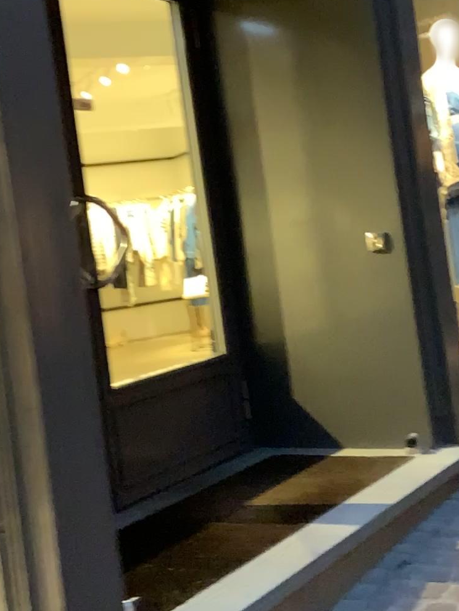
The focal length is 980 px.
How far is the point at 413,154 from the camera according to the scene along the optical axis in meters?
4.11

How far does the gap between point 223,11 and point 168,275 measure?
50.2 inches

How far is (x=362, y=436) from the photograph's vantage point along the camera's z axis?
4363 millimetres

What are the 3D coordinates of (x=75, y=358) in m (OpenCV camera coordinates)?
(-0.36, 0.12, 2.35)

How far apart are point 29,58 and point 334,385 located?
8.16 feet

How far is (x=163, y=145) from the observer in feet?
15.4

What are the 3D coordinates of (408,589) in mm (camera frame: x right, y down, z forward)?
(554, 872, 3077)

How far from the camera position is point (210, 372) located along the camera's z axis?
4.42 m

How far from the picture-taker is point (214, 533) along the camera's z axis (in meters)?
3.36

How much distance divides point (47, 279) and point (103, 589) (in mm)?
738

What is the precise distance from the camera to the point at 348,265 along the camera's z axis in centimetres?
428

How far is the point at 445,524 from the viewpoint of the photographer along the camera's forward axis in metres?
3.53

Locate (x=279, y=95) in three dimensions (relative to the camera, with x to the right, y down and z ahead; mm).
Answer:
(224, -952, 4365)

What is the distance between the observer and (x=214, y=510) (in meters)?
3.71

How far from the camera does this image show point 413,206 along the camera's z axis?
412 centimetres
